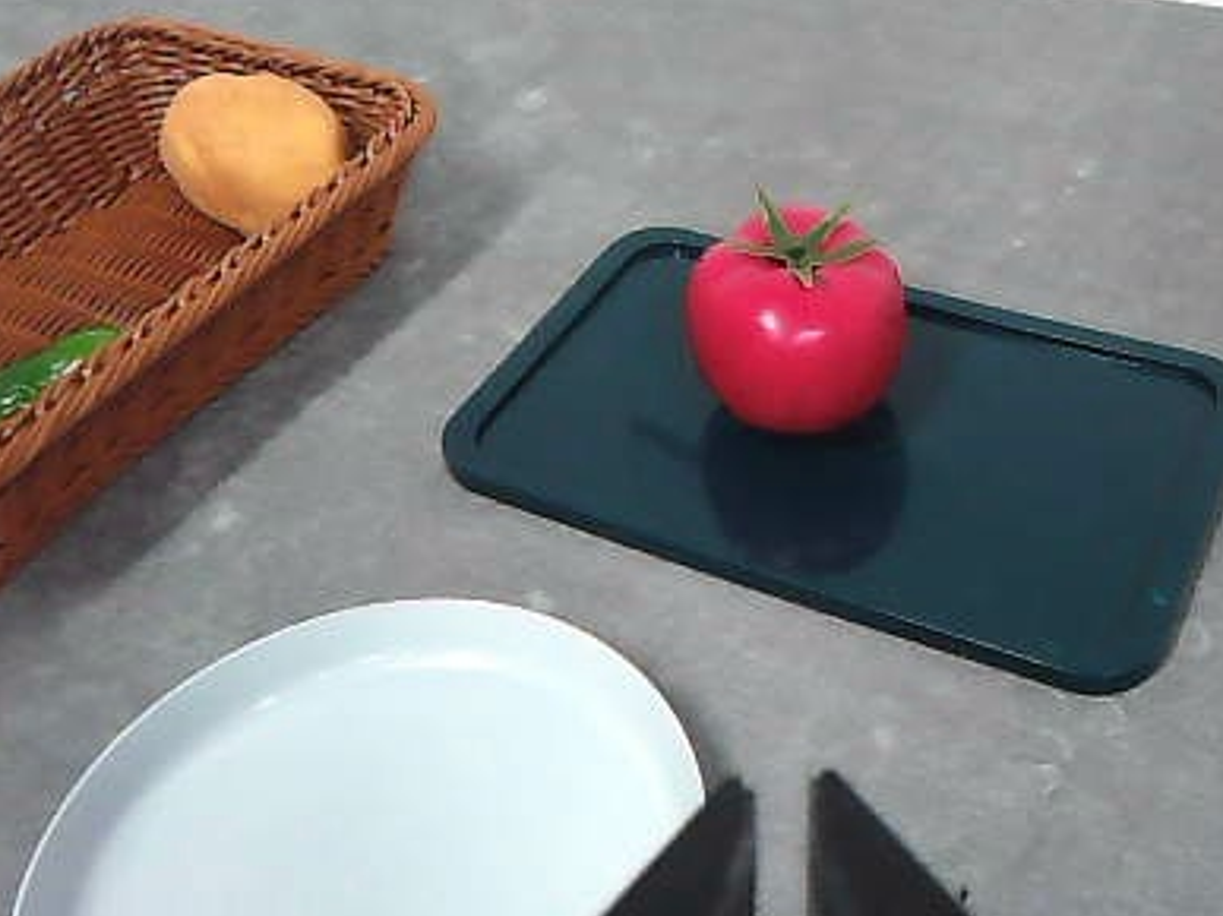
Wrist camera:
depth order the glossy red tomato vs the orange rounded fruit - farther: the orange rounded fruit
object width the glossy red tomato: 0.078 metres
proximity winner the pale grey plate vs the dark rectangular tray: the pale grey plate
distance from the glossy red tomato @ x=794, y=317 to the pale grey plate @ x=339, y=867: 0.219 metres
